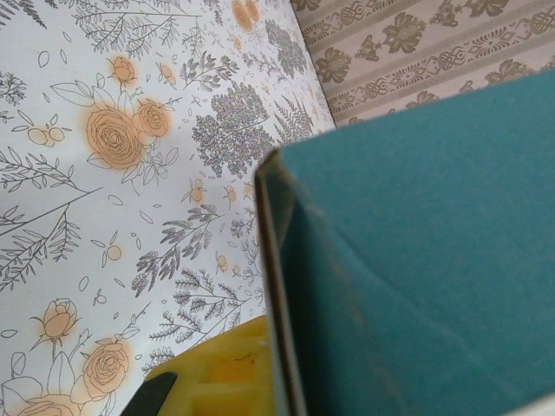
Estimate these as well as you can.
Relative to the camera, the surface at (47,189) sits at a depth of 18.3 cm.
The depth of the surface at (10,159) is 17.1 cm.
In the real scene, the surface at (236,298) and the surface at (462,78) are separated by 54.8 cm, point to point.
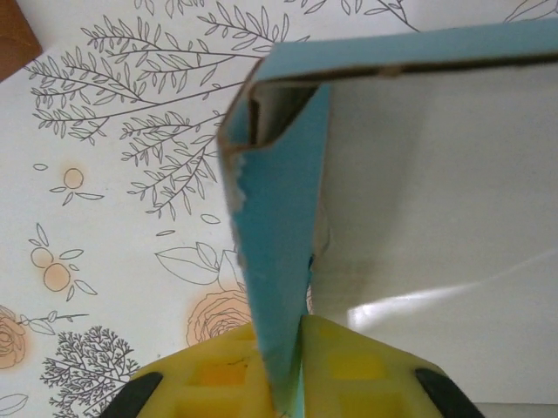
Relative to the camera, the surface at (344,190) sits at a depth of 11.6 cm.
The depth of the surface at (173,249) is 13.2 cm.
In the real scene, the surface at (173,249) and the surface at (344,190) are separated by 6.9 cm, point to point.
